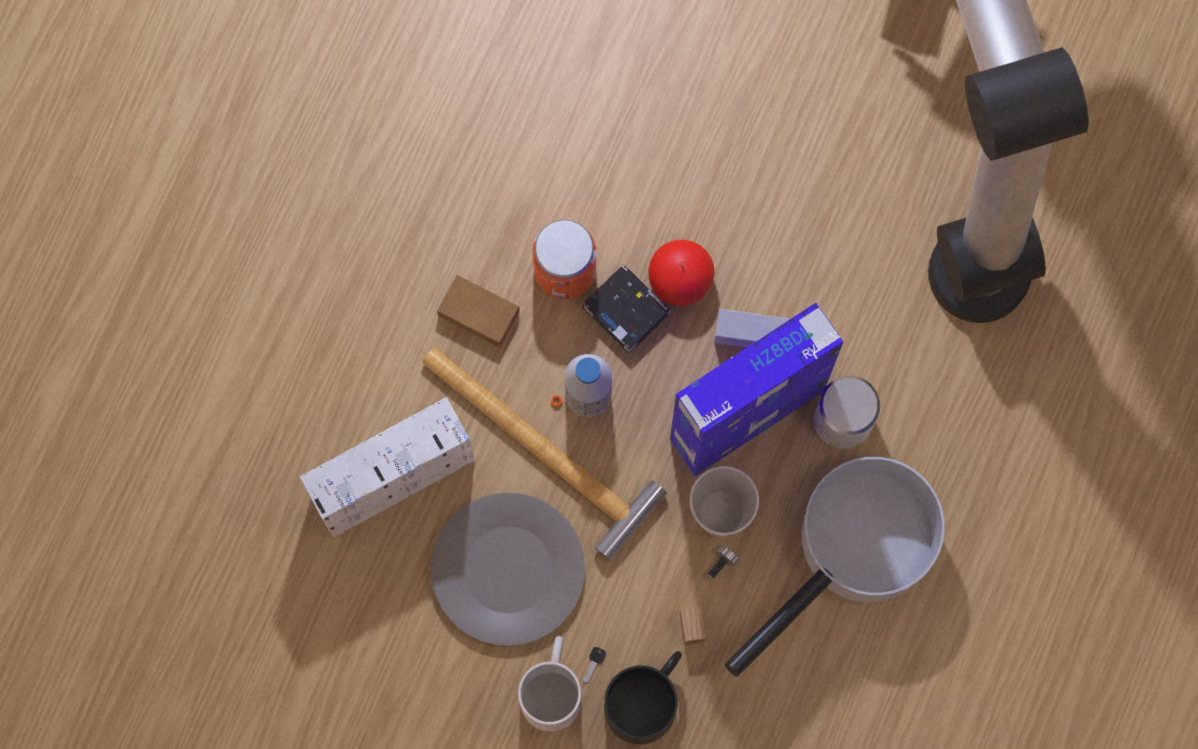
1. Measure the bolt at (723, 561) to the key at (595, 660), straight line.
0.20 m.
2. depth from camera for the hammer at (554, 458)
3.89 m.
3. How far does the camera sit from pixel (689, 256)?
3.89 m.
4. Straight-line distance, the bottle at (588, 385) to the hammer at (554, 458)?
0.14 m.
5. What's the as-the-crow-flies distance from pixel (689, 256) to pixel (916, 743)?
0.66 m.
